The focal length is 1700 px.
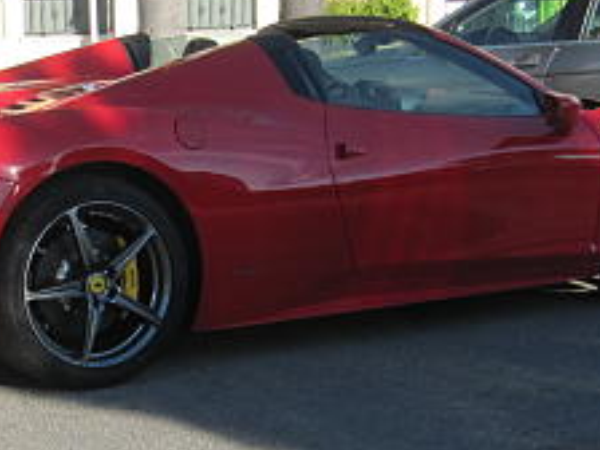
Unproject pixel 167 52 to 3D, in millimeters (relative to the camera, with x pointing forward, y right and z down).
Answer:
(8383, -655, -853)

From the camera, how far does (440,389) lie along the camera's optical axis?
20.6 ft

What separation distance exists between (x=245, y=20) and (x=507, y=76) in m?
11.0

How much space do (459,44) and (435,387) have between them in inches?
67.0

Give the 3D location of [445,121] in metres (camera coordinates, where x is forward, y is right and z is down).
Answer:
(7.10, 0.60, -0.43)

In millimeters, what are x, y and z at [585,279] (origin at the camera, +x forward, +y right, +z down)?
(7604, 1253, 244)

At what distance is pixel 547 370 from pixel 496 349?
1.35ft

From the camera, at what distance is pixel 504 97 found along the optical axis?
289 inches

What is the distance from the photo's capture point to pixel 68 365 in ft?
20.4

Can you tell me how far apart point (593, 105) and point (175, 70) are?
86.7 inches

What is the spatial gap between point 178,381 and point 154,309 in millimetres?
298

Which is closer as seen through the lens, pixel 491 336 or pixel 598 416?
pixel 598 416

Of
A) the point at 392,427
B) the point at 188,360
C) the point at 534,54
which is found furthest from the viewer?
the point at 534,54

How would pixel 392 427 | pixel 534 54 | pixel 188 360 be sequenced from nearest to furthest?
pixel 392 427
pixel 188 360
pixel 534 54

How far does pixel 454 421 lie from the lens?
585 centimetres

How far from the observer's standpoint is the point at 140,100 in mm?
6468

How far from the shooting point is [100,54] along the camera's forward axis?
25.7ft

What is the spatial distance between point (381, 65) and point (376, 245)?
2.58 feet

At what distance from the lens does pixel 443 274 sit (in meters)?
7.07

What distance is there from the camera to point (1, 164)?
603 centimetres

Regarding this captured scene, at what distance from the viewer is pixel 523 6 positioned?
1084 centimetres

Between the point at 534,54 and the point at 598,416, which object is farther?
the point at 534,54
